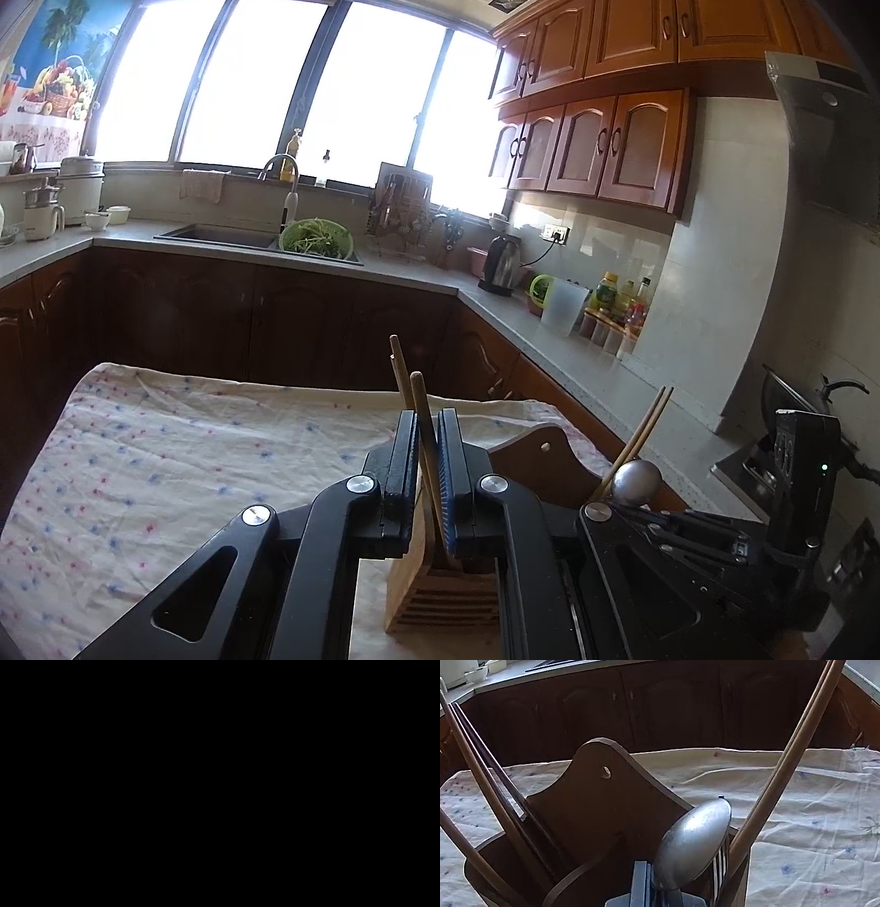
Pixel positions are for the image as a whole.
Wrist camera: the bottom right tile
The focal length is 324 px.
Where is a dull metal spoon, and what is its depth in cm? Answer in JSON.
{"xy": [692, 846], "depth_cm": 9.9}
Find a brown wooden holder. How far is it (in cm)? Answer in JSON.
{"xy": [602, 805], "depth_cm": 16.9}
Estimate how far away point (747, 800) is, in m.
0.382
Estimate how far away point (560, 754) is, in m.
1.396
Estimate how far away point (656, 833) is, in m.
0.159
